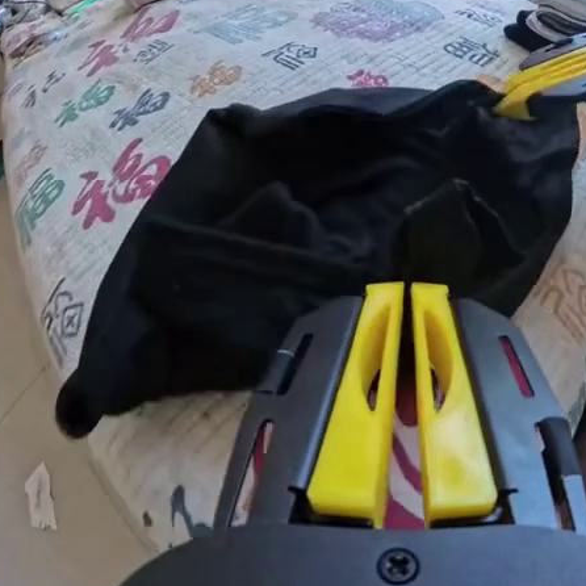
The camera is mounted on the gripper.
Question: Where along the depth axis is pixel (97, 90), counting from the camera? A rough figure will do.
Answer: 54 cm.

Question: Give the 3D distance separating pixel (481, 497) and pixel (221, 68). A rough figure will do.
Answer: 55 cm.

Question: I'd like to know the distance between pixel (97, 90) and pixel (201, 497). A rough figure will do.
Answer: 62 cm.

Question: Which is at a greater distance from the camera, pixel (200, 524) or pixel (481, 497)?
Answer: Pixel (200, 524).

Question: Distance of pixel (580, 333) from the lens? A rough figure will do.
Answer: 23 cm.

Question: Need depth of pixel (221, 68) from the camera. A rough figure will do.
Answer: 46 cm.

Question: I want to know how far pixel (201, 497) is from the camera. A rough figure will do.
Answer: 22 cm.

